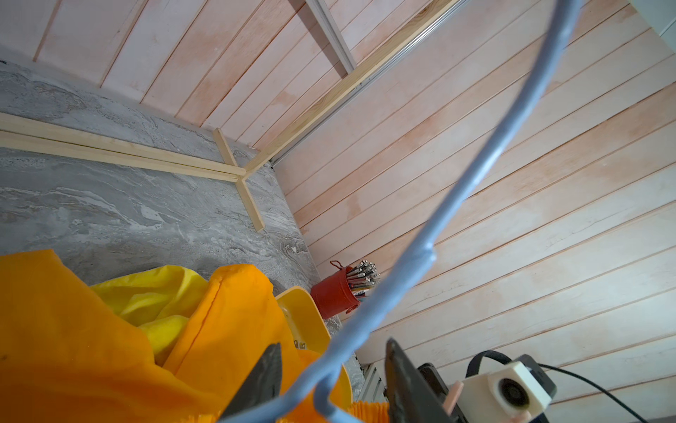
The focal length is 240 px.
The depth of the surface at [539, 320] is 58.1 centimeters.
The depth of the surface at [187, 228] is 41.0 centimeters.
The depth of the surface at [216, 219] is 47.4 centimeters.
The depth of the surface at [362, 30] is 60.2 centimeters.
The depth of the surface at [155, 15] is 38.1 centimeters.
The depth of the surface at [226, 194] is 53.4 centimeters.
